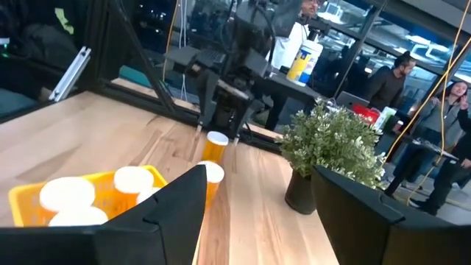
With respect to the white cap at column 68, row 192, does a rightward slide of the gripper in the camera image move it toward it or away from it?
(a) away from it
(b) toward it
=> a
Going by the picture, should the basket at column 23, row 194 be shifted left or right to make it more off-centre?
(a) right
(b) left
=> b
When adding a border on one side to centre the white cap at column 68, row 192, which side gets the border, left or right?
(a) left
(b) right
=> a
